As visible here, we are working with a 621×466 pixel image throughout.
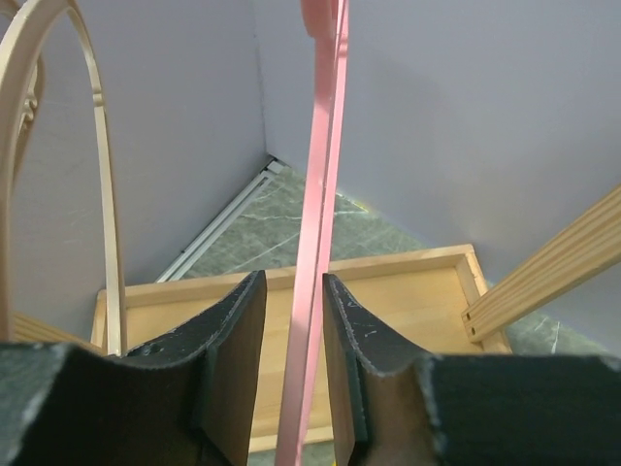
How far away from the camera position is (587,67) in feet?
1.145

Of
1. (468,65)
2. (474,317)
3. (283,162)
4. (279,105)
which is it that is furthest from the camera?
(283,162)

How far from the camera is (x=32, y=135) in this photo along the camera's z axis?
35.4 cm

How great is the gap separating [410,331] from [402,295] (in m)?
0.058

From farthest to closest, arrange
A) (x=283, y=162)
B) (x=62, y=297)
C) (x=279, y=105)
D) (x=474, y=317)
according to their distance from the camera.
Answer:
(x=283, y=162) > (x=279, y=105) > (x=474, y=317) > (x=62, y=297)

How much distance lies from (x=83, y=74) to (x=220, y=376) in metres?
0.404

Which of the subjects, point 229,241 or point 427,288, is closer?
point 427,288

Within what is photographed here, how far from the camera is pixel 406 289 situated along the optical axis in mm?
605

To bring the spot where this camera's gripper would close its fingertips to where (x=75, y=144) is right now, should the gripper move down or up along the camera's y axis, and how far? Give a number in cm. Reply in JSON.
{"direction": "up", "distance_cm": 11.4}

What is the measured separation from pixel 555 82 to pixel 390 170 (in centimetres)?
25.8

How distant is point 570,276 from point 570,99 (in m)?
0.177

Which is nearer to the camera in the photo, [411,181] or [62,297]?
[62,297]

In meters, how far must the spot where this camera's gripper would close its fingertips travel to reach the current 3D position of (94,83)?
0.254

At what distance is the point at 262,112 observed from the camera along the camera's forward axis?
2.213 ft

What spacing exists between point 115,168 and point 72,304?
20.1 cm

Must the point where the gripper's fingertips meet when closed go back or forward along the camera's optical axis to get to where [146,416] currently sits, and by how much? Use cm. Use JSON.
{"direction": "back", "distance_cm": 10.0}

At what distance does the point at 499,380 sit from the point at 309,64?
575 mm

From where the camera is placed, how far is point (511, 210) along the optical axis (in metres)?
0.512

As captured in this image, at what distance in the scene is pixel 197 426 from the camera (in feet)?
0.204

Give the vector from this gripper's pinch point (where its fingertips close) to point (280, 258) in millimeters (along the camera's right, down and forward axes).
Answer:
(-41, 21, 485)

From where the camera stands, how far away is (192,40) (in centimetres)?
46.3

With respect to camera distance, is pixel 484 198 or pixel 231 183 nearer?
pixel 484 198

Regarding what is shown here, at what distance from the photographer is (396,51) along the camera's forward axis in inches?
17.78

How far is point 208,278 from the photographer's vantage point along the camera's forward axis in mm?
562

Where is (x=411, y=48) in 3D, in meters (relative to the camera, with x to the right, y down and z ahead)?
(0.119, -0.217, 0.437)

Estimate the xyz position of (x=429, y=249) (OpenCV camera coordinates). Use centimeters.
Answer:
(18.8, 2.3, 59.3)

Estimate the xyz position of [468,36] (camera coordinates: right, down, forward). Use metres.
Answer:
(0.166, -0.208, 0.392)
